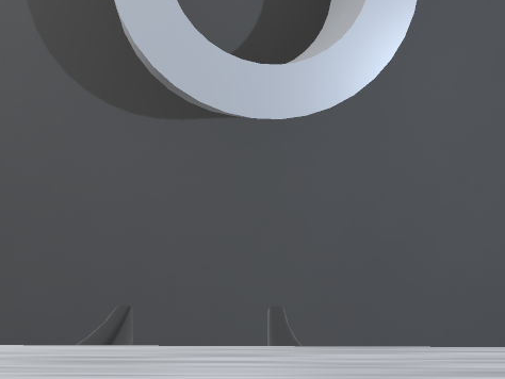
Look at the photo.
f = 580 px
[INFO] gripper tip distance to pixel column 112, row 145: 13.5 centimetres
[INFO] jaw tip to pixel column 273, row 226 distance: 13.7 centimetres
